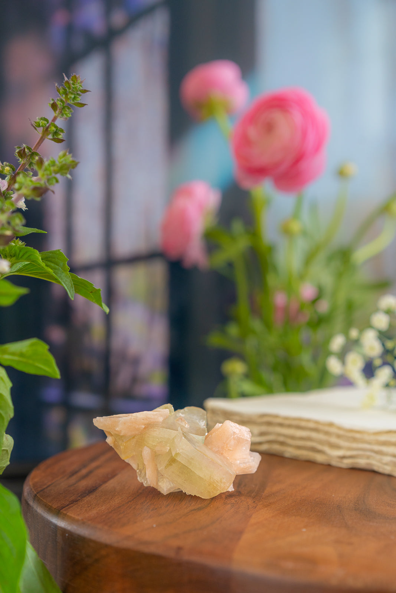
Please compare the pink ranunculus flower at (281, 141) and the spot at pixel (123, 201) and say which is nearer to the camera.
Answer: The pink ranunculus flower at (281, 141)
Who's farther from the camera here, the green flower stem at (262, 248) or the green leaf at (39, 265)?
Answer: The green flower stem
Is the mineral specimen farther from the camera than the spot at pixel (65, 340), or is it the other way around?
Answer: The spot at pixel (65, 340)
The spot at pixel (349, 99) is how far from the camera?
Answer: Approximately 632 millimeters
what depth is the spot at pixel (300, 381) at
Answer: Approximately 514 millimeters
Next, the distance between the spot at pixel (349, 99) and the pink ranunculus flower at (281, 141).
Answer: Approximately 197 millimeters
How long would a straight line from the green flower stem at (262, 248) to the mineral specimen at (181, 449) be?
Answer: Approximately 242 millimeters
